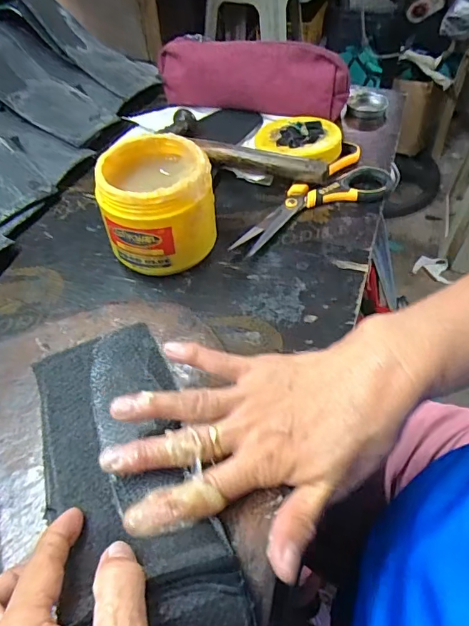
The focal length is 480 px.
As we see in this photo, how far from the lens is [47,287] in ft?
1.374

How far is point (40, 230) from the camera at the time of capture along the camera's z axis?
0.472 m

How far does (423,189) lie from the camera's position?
160.6 centimetres

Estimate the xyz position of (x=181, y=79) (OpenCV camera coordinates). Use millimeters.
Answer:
(-63, -278, 570)

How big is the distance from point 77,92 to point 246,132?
0.211 metres

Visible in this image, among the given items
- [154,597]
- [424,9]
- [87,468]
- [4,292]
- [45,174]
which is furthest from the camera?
[424,9]

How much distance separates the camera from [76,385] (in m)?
0.324

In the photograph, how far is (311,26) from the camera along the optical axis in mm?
1837

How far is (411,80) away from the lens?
148.9 cm

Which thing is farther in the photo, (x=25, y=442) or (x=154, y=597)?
(x=25, y=442)

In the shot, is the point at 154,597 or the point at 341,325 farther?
the point at 341,325

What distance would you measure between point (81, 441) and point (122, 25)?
1462 millimetres

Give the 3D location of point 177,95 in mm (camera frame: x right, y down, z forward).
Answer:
(-70, -267, 587)

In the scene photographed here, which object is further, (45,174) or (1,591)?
(45,174)

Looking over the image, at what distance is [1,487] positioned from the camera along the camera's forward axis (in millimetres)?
288

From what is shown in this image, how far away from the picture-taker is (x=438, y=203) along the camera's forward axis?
1.591m

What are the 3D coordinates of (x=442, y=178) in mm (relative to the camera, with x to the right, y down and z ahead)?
(701, -454, 1613)

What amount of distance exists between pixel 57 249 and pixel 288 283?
8.66 inches

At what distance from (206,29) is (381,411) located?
2176 millimetres

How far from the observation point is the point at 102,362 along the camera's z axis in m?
0.335

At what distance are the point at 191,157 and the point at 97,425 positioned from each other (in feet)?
0.743

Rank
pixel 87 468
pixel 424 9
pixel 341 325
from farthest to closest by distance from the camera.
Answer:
pixel 424 9
pixel 341 325
pixel 87 468

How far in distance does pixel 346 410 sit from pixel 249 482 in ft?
0.220
